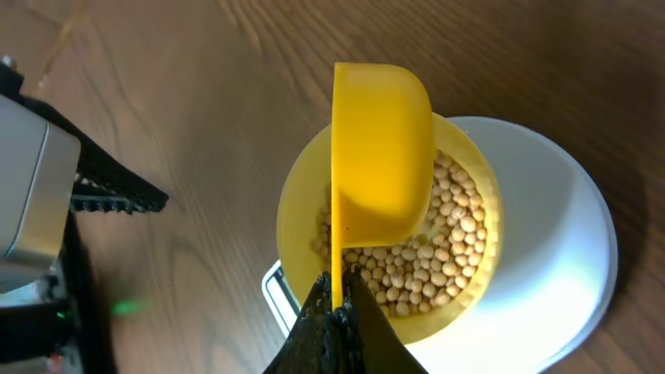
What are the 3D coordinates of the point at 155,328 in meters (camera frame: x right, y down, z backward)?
(-0.189, 0.156, -0.363)

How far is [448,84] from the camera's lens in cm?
24.5

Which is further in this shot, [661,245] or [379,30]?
[379,30]

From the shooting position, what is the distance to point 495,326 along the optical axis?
0.168 m

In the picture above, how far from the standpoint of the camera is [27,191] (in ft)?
0.241

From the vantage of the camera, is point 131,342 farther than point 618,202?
Yes

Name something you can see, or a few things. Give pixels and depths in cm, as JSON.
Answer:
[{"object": "bowl", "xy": [296, 208], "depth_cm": 20.6}, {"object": "bright yellow scoop", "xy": [379, 145], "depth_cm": 10.1}, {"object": "beans", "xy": [447, 229], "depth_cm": 18.3}]

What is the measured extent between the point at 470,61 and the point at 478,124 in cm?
7.3

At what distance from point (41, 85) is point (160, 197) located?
2.486 ft

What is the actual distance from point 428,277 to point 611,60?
0.167 metres

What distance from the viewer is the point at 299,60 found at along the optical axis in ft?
1.074

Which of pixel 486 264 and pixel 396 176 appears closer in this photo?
pixel 396 176

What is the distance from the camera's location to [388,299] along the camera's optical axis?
184mm

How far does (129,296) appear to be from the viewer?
39.9 centimetres

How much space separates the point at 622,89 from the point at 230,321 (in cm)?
33.8

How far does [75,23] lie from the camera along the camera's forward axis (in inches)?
26.21

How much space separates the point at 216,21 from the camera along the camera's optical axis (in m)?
0.413

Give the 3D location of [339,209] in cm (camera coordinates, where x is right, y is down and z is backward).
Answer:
(0.3, 0.7, -9.8)
